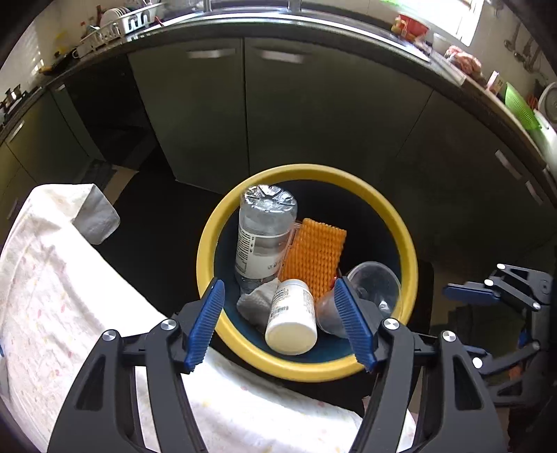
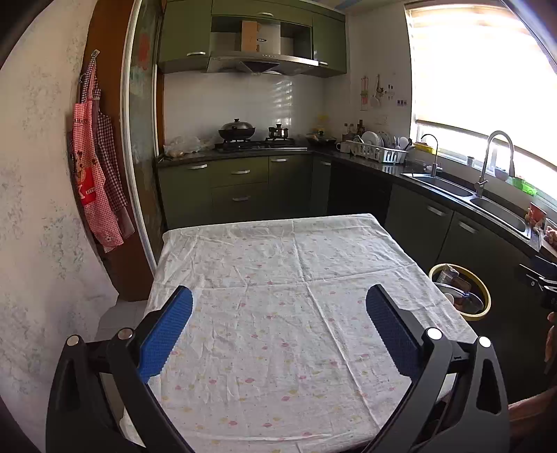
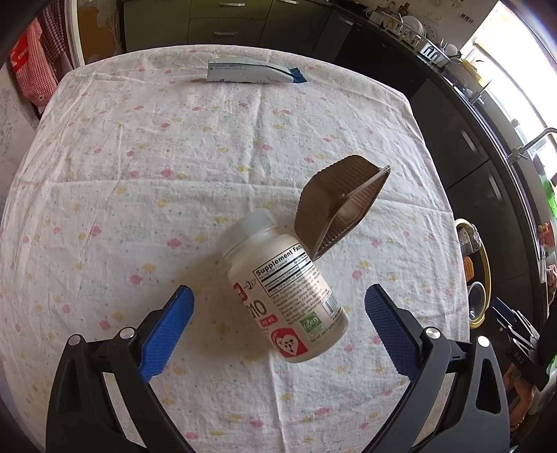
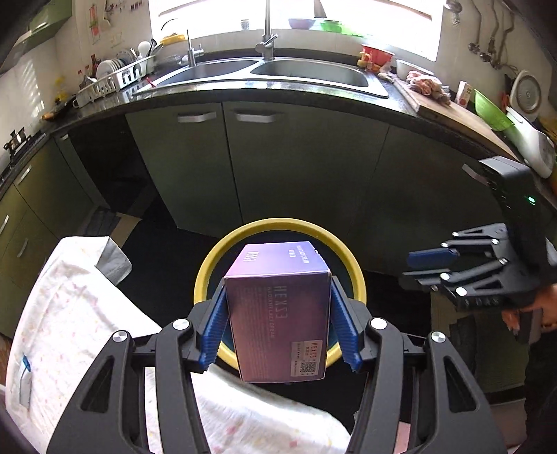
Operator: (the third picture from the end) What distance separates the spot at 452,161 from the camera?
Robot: 40.2 inches, roughly.
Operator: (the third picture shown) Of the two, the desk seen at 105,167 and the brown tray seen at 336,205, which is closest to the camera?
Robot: The brown tray is nearer the lens.
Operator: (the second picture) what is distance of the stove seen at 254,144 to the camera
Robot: Approximately 68.5 inches.
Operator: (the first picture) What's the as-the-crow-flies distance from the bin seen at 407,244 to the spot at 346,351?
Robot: It comes to 5.3 inches.
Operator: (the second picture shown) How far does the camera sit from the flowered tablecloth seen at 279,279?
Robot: That's 16.3 inches.
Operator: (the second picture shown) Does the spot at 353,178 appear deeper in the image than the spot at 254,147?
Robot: nope
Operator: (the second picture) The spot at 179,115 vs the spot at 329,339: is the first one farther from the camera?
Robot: yep
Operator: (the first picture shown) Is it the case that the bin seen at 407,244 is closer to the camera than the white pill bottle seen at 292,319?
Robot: nope
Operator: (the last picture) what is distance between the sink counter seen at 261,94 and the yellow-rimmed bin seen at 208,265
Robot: Best guess: 14.8 inches.
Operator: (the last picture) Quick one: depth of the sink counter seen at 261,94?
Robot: The camera is 16.3 inches from the sink counter seen at 261,94.
